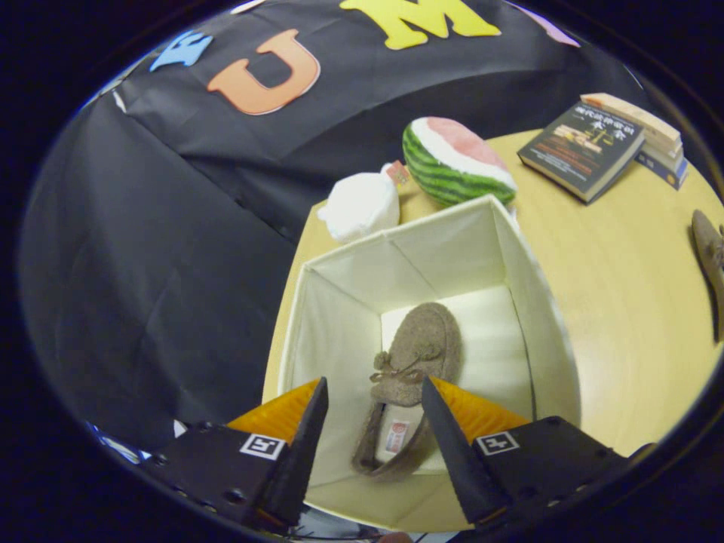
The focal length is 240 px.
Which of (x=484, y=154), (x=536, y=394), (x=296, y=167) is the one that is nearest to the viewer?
(x=536, y=394)

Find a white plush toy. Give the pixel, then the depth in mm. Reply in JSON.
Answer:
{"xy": [360, 205], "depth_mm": 381}

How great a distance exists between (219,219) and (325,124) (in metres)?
0.50

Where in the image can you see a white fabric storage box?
(540, 302)

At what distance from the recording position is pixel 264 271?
2.820 ft

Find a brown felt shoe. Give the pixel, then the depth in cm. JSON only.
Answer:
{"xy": [412, 369], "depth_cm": 24.1}

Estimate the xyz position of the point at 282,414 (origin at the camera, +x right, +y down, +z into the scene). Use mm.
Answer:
(-40, 79, 94)

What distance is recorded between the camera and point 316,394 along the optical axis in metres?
0.12

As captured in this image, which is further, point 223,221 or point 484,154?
point 223,221

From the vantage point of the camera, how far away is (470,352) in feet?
0.80

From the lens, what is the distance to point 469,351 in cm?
24.4

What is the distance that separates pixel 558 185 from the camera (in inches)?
11.85

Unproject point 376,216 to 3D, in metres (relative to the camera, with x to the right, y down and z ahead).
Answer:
(0.023, -0.101, 0.382)

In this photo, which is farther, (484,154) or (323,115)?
(323,115)

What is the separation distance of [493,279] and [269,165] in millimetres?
718

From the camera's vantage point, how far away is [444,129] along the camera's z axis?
1.051 ft

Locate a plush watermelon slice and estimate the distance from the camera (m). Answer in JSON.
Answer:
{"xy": [457, 162], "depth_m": 0.286}

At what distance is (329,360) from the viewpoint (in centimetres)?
23.5

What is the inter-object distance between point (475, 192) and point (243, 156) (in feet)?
2.28

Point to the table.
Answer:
[615, 317]

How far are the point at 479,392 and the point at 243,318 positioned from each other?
0.82 metres

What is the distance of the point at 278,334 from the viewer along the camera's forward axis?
1.603ft
